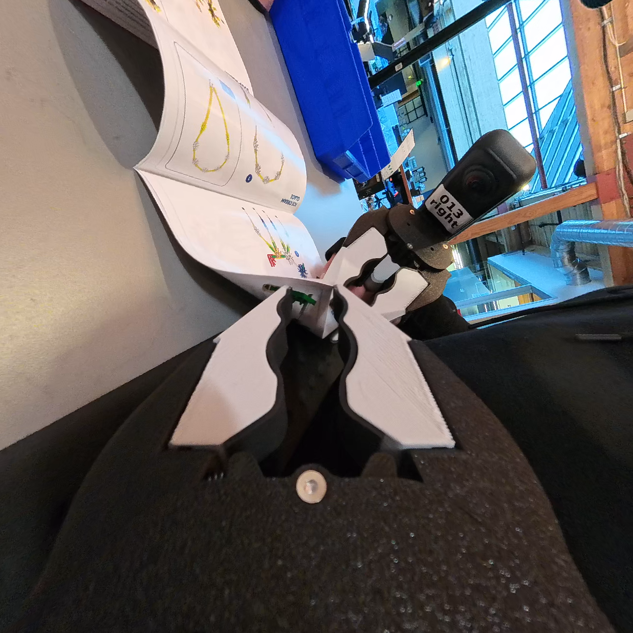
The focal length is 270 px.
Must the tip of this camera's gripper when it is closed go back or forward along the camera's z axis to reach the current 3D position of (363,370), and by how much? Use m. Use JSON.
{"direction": "back", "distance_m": 0.069}

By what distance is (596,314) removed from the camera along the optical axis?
214mm

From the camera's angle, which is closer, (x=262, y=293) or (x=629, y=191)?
(x=262, y=293)

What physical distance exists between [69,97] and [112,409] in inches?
5.92

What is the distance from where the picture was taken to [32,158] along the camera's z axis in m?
0.111

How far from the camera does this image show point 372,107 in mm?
569

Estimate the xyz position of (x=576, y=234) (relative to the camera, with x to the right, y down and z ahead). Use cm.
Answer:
(312.5, -98.6, 319.6)

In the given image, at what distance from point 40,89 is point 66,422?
0.478ft

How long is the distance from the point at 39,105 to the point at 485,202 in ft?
0.861

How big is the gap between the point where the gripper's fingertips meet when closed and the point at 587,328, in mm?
215

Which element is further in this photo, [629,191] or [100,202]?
[629,191]

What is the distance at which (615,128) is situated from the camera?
285.0 centimetres

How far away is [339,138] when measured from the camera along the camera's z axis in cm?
42.5

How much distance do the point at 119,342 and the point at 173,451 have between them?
8.6 centimetres

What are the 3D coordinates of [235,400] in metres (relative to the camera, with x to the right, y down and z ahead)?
(-0.022, 0.023, 0.073)

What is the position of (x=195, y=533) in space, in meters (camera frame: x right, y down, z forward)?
(-0.021, 0.037, 0.045)

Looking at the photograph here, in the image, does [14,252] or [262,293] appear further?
[262,293]

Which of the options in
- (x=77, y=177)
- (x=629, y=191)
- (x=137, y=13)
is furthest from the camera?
(x=629, y=191)

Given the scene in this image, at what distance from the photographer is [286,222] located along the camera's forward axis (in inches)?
11.05

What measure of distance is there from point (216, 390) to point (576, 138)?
6.031m

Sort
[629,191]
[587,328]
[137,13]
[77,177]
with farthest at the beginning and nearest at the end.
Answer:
[629,191] > [587,328] > [137,13] > [77,177]

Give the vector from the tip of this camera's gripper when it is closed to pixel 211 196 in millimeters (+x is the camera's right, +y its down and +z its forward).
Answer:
(-77, -72, 43)

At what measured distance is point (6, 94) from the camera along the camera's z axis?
10.8 centimetres

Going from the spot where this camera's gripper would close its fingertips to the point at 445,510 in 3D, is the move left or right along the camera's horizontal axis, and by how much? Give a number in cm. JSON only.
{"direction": "right", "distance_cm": 2.3}

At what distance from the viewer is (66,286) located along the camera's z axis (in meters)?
0.110

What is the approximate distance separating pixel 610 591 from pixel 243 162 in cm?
30.9

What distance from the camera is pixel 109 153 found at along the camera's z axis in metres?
0.140
